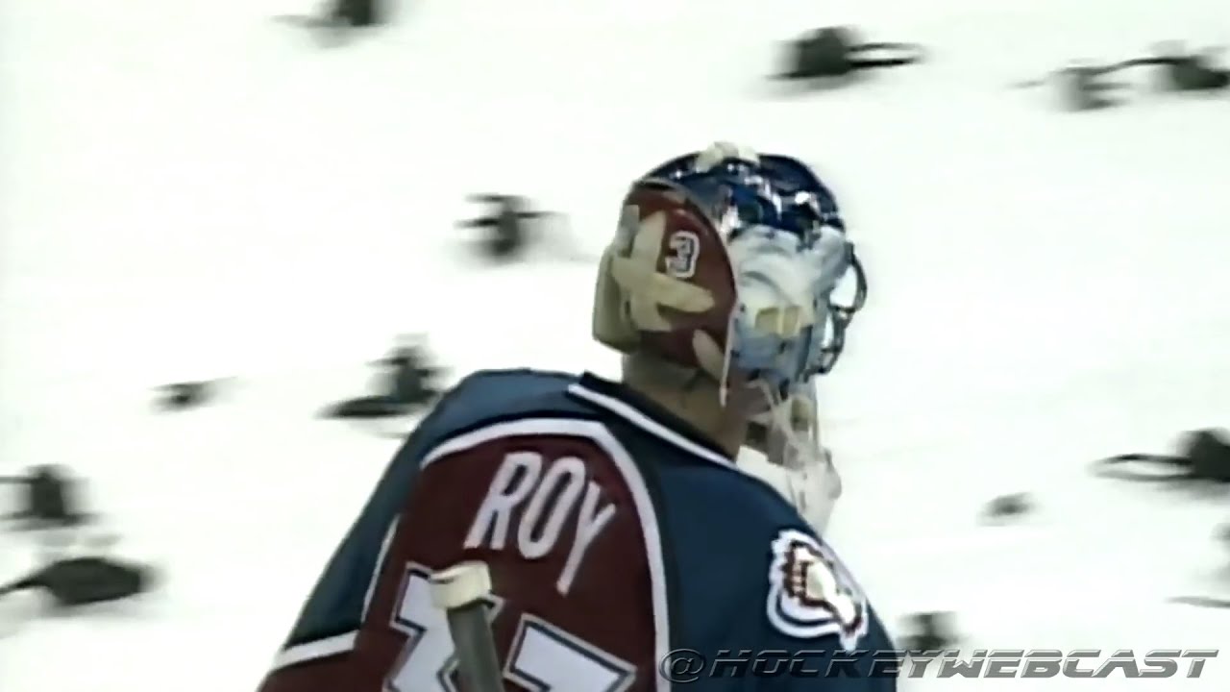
> What is the depth value of the goalie mask near (734, 284)? No need to be exact. Say it as you would aloud.
Three hundred two centimetres.
> Relative to the camera, is point (643, 392) farther off than point (1162, 533)? (yes/no)
No.
> What distance separates point (549, 508) from the camera? No need to be exact. Say it as you would aloud.
Three hundred two centimetres.
> Judging from the image, how far is the goalie mask near (734, 284) from point (549, 508)? No need to be exact. Say it as you would aloud.
Twenty-eight centimetres.
